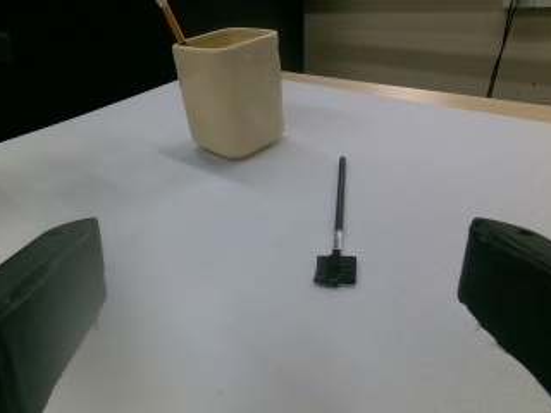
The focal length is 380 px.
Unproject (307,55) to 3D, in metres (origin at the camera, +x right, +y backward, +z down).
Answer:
(0.141, -1.702, -0.682)

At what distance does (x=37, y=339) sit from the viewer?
0.182 feet

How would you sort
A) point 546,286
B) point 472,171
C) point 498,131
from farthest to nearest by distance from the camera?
point 498,131 > point 472,171 > point 546,286

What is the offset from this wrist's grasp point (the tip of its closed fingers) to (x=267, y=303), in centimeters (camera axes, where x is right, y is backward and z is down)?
(-0.5, -11.0, 5.1)

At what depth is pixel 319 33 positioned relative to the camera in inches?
63.63

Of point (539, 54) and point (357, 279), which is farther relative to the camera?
point (539, 54)

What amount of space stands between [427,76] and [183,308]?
4.828ft

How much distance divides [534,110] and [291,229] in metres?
0.356

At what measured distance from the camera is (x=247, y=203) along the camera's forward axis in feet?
1.027

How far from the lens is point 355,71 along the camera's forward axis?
1.604 m

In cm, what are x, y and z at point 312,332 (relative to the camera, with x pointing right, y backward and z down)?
(2.0, -20.4, 6.8)

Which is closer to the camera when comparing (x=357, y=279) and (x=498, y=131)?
(x=357, y=279)

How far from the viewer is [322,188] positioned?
0.320 meters

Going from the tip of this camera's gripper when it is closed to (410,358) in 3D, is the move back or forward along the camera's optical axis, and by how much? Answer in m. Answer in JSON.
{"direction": "forward", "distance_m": 0.074}

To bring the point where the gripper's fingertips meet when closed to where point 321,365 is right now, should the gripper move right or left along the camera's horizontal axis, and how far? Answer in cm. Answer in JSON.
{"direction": "right", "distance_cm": 2.2}

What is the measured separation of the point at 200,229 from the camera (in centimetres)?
28.9

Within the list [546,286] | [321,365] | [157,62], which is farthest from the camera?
[157,62]

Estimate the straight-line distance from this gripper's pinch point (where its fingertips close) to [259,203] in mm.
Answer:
199

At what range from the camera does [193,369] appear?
0.625ft

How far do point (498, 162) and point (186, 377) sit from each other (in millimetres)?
297

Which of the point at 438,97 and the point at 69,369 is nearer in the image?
the point at 69,369

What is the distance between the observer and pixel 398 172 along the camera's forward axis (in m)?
0.329

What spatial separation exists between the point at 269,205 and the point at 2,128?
78.9 cm

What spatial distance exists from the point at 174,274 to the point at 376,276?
5.14 inches

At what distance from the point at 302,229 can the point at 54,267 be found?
0.225 m

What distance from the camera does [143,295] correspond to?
236 millimetres

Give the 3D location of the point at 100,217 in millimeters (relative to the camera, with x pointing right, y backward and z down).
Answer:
(-153, -316, 10)
